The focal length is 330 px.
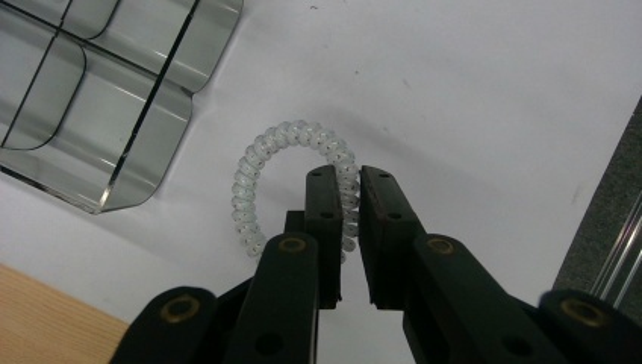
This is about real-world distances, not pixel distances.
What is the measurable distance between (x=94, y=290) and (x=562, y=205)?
0.253 meters

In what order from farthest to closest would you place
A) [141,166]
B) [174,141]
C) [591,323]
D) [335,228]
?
1. [174,141]
2. [141,166]
3. [335,228]
4. [591,323]

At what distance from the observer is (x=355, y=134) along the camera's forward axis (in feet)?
0.570

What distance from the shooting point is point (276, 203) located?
172 mm

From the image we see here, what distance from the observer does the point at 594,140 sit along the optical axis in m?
0.176

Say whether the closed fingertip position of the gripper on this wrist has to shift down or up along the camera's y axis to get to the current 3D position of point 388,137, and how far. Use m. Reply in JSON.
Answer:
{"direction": "up", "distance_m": 0.030}

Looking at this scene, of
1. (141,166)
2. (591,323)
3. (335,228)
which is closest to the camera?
(591,323)

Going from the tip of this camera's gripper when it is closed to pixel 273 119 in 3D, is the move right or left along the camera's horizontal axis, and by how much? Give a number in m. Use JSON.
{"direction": "left", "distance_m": 0.033}

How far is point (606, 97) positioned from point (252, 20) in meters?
0.194

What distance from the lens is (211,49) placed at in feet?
0.558

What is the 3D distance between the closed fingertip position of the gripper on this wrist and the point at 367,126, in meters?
0.073

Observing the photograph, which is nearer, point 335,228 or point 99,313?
point 335,228

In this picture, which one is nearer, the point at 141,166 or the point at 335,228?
the point at 335,228

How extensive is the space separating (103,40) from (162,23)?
31 mm

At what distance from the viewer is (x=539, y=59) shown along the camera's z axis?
17.5cm

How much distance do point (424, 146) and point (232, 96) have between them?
0.343ft

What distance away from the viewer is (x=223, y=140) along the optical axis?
0.172m

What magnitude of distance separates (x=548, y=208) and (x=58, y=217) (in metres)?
0.260

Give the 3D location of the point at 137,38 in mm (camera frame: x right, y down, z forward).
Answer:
(-95, -74, 170)

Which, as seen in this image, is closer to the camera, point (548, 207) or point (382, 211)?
point (382, 211)

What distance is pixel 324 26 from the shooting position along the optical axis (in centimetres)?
17.3

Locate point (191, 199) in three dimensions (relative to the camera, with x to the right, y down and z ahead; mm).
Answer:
(-67, 9, 172)

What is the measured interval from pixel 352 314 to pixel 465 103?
127 mm

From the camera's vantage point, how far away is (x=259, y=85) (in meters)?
0.172

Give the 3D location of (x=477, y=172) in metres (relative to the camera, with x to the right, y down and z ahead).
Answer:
(0.084, -0.005, 0.175)

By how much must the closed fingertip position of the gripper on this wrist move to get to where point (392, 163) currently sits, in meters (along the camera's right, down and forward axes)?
(0.029, -0.016, 0.062)

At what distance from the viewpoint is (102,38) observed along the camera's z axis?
0.169m
